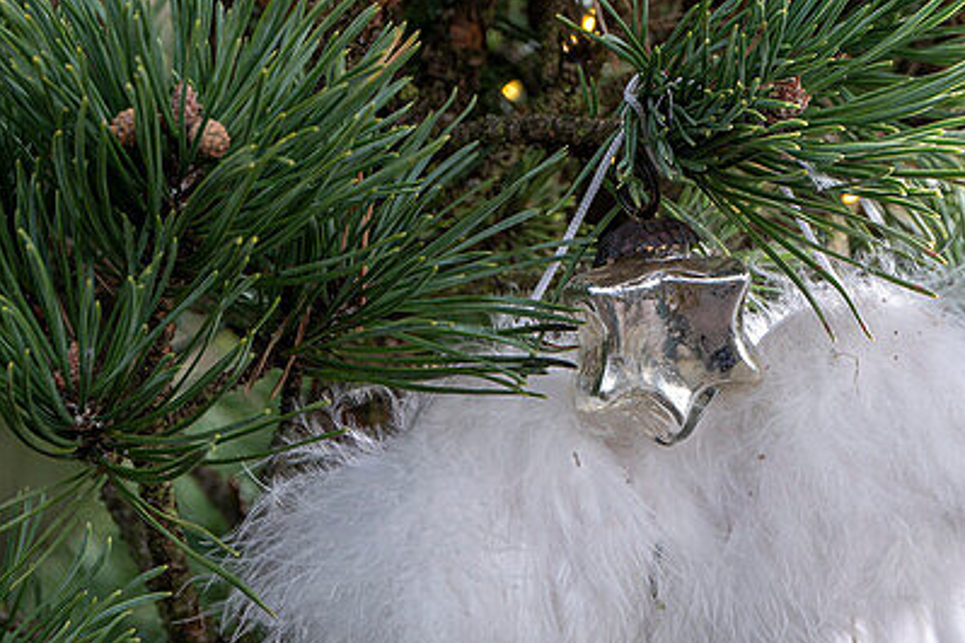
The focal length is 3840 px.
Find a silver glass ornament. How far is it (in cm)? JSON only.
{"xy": [661, 329], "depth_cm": 46.2}
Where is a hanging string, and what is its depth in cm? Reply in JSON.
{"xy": [584, 204], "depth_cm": 45.6}
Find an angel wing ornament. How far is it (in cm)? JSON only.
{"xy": [717, 595], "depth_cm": 46.8}
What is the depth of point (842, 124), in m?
0.455
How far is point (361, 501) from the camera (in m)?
0.467
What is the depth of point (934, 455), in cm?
47.1
